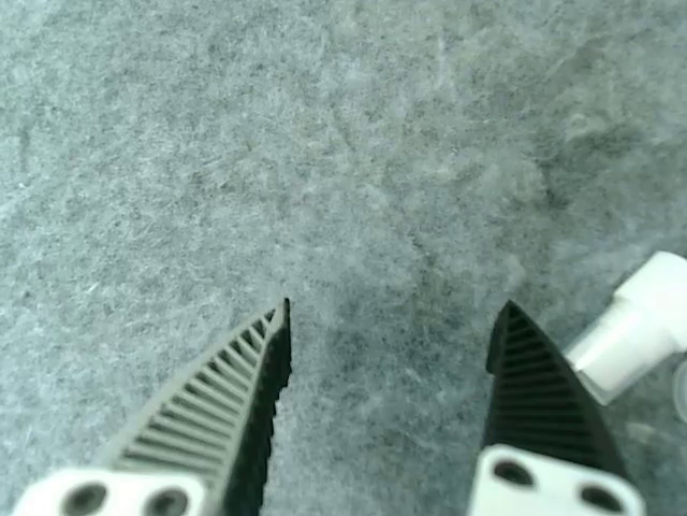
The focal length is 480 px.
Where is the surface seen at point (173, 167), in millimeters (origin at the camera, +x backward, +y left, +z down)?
(-184, 64, -36)

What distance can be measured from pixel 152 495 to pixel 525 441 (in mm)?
66

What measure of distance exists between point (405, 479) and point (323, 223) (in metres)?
0.091

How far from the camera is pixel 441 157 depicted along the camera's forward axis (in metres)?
0.174

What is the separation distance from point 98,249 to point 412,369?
12.4cm

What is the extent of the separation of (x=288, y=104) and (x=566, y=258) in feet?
0.374

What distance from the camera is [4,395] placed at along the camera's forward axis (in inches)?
6.90

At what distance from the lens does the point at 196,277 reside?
0.579 feet

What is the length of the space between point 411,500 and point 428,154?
117mm

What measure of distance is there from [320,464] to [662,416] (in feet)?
0.355

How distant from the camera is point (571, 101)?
0.567 ft

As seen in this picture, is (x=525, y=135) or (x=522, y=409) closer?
(x=522, y=409)

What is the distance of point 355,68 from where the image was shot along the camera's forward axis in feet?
0.600

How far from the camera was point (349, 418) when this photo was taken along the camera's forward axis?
16.3 centimetres

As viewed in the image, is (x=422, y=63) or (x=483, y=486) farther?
(x=422, y=63)

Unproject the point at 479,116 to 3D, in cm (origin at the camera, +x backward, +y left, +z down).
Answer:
(-17.5, -4.9, -5.3)

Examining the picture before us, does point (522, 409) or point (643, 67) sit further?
point (643, 67)

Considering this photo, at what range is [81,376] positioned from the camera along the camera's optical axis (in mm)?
175

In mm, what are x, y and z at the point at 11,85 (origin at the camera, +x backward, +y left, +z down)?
(-198, 136, -72)

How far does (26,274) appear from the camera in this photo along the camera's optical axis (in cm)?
18.4

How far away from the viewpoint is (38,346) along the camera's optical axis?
17.9 cm
